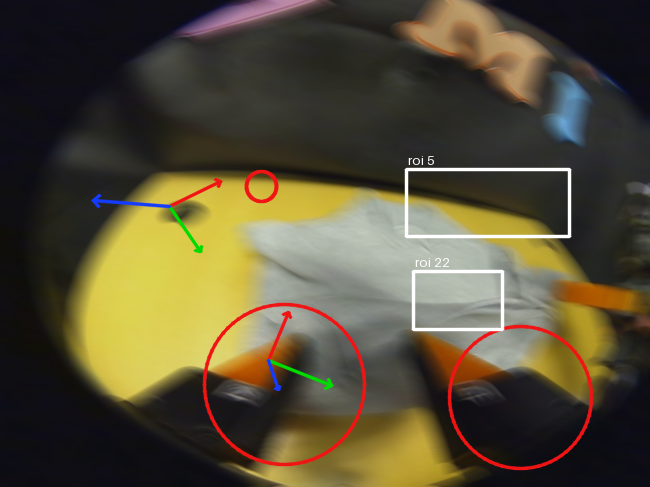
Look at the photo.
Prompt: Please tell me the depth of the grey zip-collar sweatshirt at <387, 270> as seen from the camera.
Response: about 0.232 m

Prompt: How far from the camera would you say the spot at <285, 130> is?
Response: about 0.277 m

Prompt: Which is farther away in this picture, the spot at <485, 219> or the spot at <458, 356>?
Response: the spot at <485, 219>

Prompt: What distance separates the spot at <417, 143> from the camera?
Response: about 0.295 m

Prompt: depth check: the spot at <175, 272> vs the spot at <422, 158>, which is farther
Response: the spot at <422, 158>

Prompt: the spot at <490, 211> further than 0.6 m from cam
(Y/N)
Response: N

